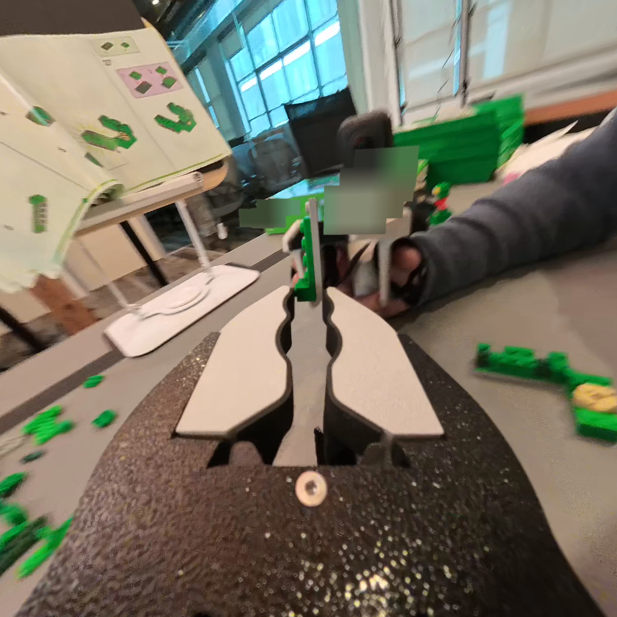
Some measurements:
Need the closer of the spot at (607, 329) and the spot at (13, 393) to the camera.

spot at (607, 329)

Between the spot at (13, 393) and the spot at (196, 354), what's the distance? (in centimetres) Just the number.

44.5

what's the real distance the spot at (164, 310) to the spot at (55, 342)
(in centimetres) Just the number.

255.0

the camera and the spot at (196, 354) more than 20 cm apart?

no

Please determine whether the spot at (164, 310) is closer to the camera than the spot at (534, 181).

no

